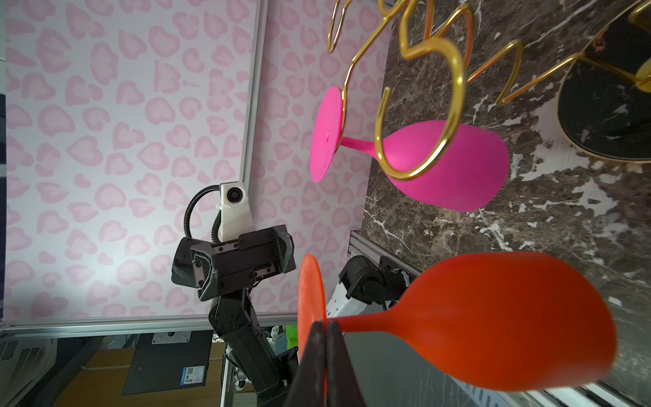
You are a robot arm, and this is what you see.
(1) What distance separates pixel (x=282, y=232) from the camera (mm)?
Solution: 309
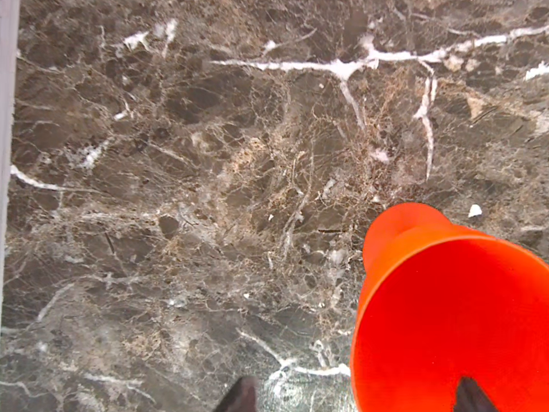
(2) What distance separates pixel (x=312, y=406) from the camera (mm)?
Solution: 317
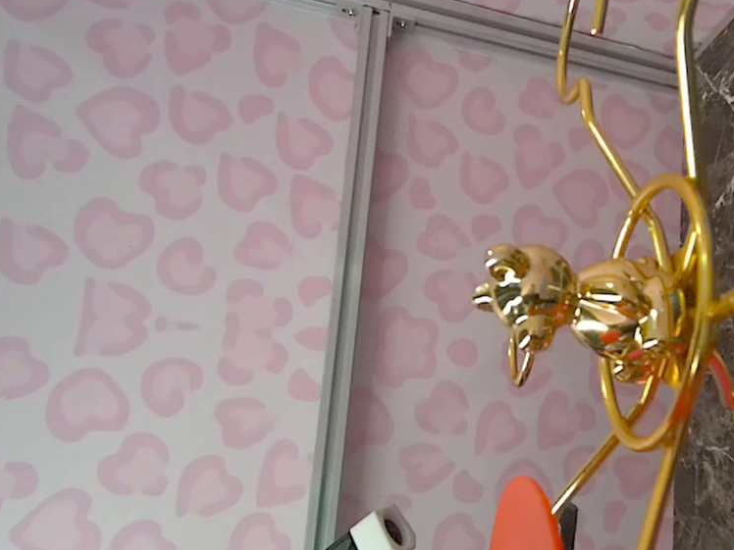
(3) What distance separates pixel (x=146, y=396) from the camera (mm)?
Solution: 775
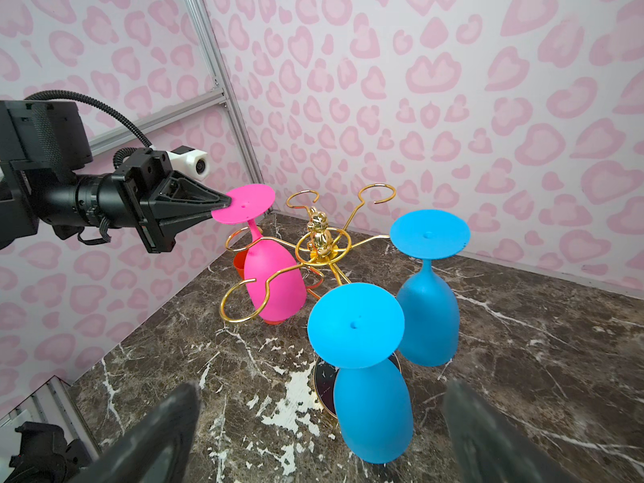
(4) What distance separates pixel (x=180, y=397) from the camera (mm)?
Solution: 84
